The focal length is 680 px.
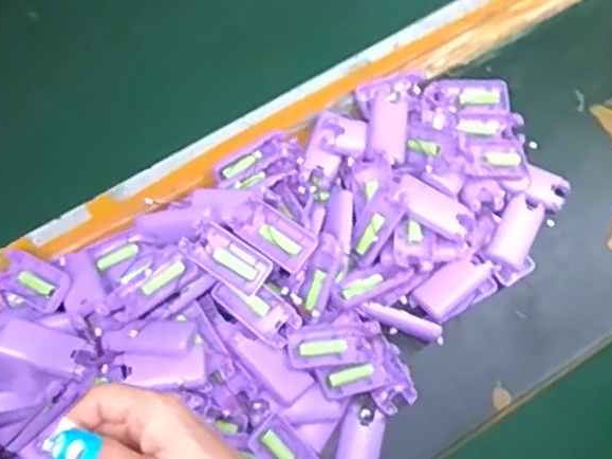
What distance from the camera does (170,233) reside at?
721 mm

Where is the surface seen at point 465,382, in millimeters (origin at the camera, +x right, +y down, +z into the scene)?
(171, 163, 730)

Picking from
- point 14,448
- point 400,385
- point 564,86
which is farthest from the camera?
point 564,86

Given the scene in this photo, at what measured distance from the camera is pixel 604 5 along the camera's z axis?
876 millimetres

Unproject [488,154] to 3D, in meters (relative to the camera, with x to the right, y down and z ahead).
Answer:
(0.205, -0.084, 0.768)

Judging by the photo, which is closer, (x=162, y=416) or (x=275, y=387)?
(x=162, y=416)

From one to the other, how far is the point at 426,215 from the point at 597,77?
31.1 centimetres

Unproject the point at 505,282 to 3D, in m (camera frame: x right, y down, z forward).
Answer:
(0.218, 0.058, 0.747)

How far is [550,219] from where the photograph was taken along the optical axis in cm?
78.6

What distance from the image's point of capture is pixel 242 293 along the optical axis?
68.9 centimetres

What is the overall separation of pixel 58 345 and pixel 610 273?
0.60 m

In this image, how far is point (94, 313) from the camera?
677mm

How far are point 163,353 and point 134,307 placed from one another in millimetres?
58

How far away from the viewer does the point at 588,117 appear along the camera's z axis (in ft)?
2.73

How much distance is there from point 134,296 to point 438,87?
435 mm

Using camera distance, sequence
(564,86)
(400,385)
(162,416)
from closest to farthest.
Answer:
1. (162,416)
2. (400,385)
3. (564,86)

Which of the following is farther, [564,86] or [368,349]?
[564,86]

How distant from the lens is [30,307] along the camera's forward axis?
27.20 inches

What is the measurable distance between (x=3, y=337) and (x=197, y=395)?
19.4 cm

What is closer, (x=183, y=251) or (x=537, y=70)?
(x=183, y=251)

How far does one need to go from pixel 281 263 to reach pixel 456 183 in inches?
8.50

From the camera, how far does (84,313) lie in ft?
2.22

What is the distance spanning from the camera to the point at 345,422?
0.69 metres
